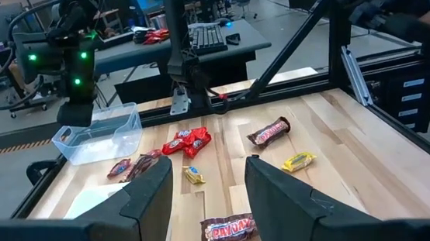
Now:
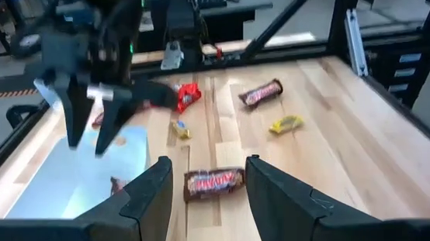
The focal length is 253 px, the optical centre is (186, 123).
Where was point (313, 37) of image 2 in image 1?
[314, 72]
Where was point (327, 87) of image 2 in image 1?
[334, 120]
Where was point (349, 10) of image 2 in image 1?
[344, 45]
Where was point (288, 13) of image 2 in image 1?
[286, 54]
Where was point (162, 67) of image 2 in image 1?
[171, 113]
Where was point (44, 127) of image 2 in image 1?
[62, 181]
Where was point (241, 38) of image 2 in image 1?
[246, 78]
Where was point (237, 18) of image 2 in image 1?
[239, 60]
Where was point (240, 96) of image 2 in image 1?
[249, 136]
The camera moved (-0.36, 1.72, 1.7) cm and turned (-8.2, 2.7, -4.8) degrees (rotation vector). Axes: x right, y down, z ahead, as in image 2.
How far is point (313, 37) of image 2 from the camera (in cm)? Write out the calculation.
Match in image 1: (314, 72)
Lens distortion: small
Corrected for the turn = (314, 72) rotated by (8.2, -2.7, 4.8) degrees = (309, 45)
Disparity in y = 45 - 37 = 8 px, too small to triangulate
Depth ≈ 69.6 cm
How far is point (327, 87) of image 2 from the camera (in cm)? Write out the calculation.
Match in image 1: (334, 120)
Lens distortion: small
Corrected for the turn = (334, 120) rotated by (8.2, -2.7, 4.8) degrees = (321, 96)
Disparity in y = 96 - 87 = 9 px, too small to triangulate
Depth ≈ 51.9 cm
